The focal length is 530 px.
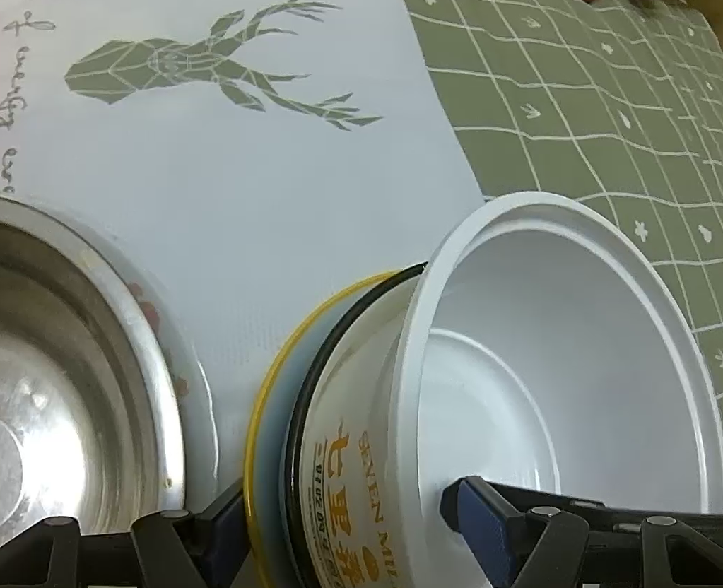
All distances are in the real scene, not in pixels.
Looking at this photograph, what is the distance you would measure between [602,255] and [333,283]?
11.4cm

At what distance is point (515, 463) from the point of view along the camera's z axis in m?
0.18

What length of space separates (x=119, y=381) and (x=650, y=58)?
0.54 m

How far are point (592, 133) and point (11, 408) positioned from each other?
377 mm

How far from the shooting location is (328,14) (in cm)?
29.8

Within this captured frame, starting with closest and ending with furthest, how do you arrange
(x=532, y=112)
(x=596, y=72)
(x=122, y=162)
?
(x=122, y=162)
(x=532, y=112)
(x=596, y=72)

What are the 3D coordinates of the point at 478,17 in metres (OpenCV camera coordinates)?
(0.086, -0.209, 0.353)

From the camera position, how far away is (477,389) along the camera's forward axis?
18.1cm

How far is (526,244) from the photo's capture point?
0.520 ft

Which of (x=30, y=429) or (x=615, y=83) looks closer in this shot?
(x=30, y=429)

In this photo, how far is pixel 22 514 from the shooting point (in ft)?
0.50

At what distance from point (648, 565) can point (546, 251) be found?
110mm

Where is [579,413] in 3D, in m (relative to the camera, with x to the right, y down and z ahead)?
(0.080, 0.042, 0.179)

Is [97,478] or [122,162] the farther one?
[122,162]

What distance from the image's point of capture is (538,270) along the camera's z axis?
0.545 feet

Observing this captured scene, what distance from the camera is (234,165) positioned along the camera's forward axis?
9.29 inches

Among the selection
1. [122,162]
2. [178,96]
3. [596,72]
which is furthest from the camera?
[596,72]

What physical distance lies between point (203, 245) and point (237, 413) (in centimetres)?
7.2

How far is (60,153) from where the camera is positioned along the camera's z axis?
0.21m

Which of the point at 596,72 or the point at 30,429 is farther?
the point at 596,72

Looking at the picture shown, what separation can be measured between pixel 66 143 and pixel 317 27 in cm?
15.9

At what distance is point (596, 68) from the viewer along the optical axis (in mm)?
386

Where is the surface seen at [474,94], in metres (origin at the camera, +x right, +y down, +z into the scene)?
(0.070, -0.127, 0.313)
